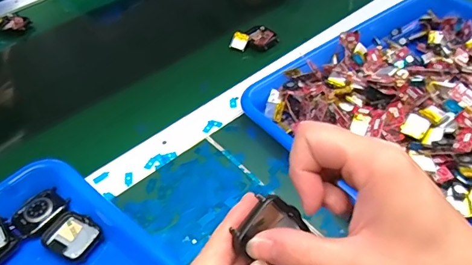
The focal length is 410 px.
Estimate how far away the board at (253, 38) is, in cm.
54.4
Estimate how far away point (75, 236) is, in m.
0.35
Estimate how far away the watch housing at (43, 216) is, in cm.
37.2
